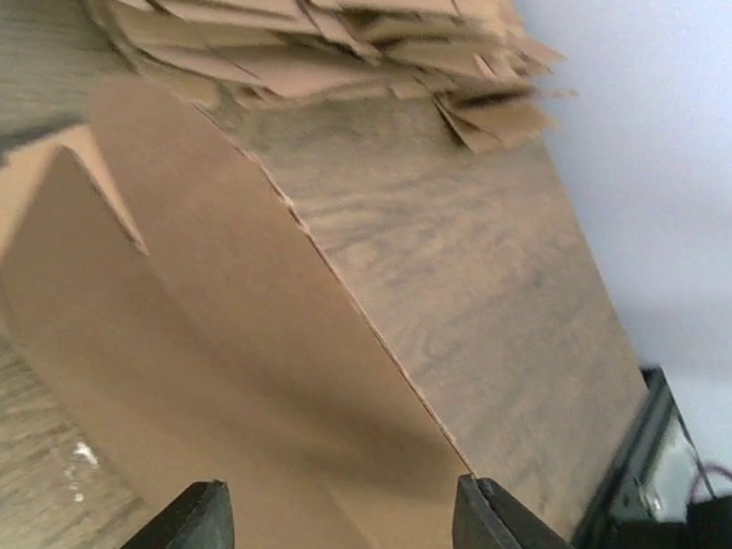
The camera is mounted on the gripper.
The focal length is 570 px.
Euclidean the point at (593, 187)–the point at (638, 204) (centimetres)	5.6
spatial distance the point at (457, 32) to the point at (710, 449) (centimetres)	63.1
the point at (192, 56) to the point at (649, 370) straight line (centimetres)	67.7
